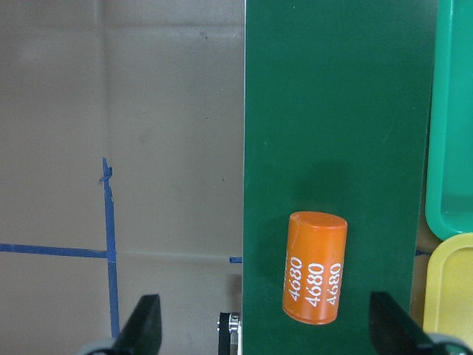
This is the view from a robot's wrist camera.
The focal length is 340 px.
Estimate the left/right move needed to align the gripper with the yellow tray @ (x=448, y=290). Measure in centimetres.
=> Right 21.3 centimetres
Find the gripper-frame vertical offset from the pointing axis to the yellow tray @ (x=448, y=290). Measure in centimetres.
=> Down 8.1 centimetres
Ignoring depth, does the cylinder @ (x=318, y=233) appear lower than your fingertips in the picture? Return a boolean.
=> False
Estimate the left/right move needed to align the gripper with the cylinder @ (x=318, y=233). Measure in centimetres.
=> Right 4.8 centimetres
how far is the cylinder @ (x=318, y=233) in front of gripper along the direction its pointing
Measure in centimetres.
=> 9.9 centimetres
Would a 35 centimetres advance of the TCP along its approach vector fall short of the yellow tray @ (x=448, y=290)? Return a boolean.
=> False
